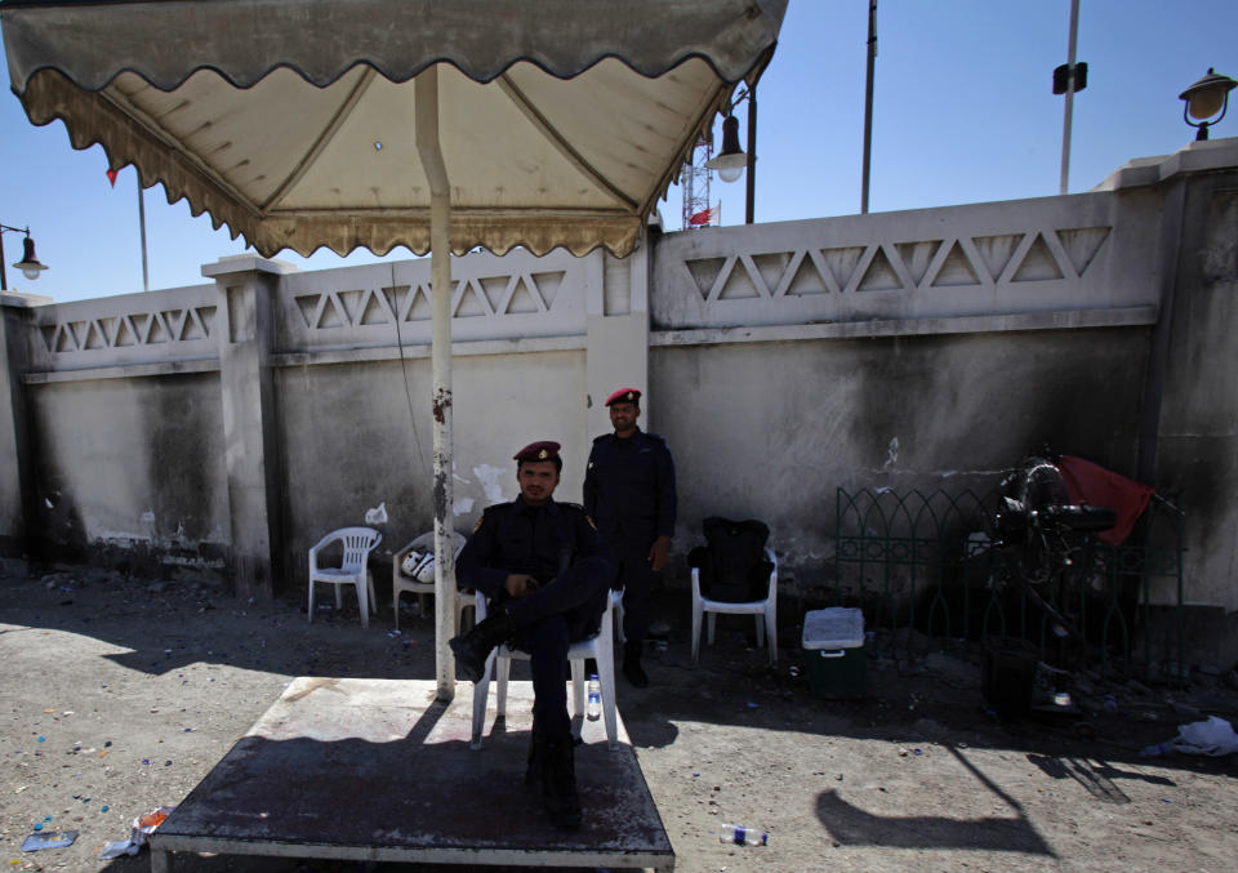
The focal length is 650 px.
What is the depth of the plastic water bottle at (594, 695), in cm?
350.3
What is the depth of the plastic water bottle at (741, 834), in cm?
286.9
